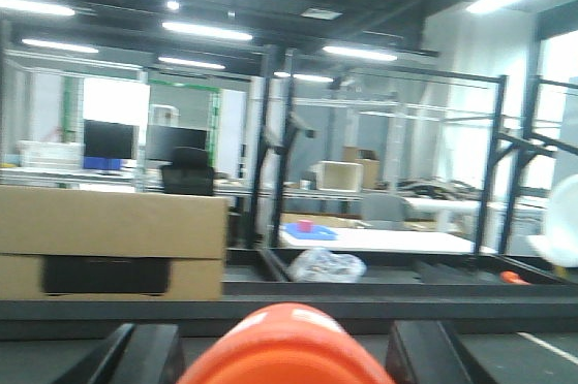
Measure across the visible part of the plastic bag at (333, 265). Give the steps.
Actual span ≈ 26.6 cm
Edge pixels: (291, 265), (364, 265)
Span in pixels = 364 - 291 = 73 px
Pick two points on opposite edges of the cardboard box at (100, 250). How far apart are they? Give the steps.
Actual span ≈ 20.4 cm
Edge pixels: (98, 299), (104, 192)
Span in pixels = sqrt((104 - 98)^2 + (299 - 192)^2) = 107 px
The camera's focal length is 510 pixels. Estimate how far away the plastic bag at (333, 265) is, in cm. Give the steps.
Distance from the camera = focal length * actual span / span in pixels = 510 * 26.6 / 73 = 185.8 cm
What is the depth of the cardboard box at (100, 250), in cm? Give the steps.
Distance from the camera = focal length * actual span / span in pixels = 510 * 20.4 / 107 = 97.2 cm
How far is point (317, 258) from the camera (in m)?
1.879
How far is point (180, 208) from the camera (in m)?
1.003
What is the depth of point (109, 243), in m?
0.971
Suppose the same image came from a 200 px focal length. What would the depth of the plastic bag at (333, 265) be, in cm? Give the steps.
Distance from the camera = focal length * actual span / span in pixels = 200 * 26.6 / 73 = 72.9 cm
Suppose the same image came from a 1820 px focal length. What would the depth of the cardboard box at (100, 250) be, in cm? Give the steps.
Distance from the camera = focal length * actual span / span in pixels = 1820 * 20.4 / 107 = 347.0 cm
